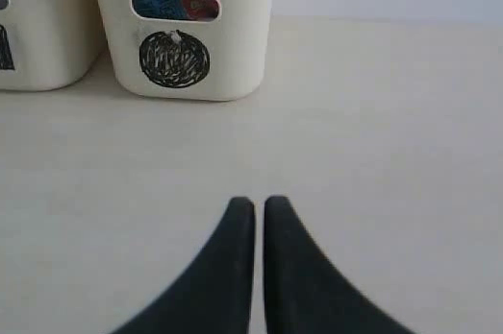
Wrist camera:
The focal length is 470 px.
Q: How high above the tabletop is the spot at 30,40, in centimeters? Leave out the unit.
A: 6.3
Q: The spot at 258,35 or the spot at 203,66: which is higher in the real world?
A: spot at 258,35
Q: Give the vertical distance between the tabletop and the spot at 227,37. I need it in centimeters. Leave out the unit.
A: 7.7
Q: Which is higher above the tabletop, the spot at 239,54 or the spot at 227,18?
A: spot at 227,18
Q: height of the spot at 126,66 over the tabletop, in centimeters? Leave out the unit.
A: 3.8
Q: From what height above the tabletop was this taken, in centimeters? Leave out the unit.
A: 27.0
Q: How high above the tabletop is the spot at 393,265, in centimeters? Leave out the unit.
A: 0.0
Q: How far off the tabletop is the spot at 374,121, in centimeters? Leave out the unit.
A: 0.0
